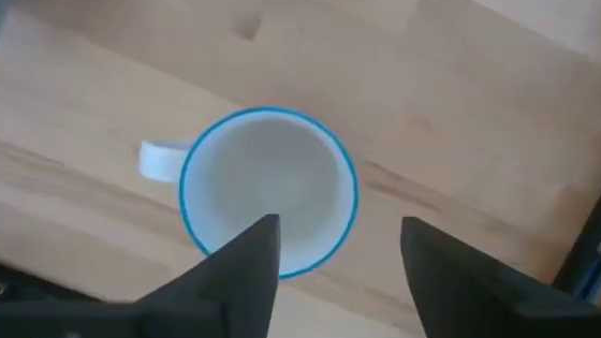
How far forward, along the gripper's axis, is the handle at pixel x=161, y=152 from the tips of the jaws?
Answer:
2.6 in.
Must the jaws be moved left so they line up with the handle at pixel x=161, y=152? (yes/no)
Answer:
Yes.
